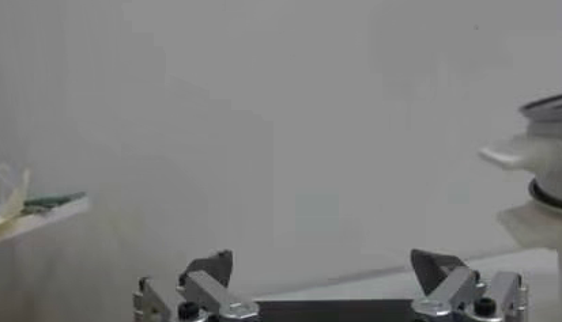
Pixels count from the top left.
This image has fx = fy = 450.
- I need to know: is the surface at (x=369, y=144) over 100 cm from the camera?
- no
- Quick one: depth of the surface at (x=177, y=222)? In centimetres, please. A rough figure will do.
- about 71 cm
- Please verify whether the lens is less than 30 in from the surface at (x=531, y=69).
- yes
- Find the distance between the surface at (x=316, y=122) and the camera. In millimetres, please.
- about 661 mm
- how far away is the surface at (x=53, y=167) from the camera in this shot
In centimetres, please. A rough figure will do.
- about 73 cm
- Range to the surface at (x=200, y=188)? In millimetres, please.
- about 699 mm
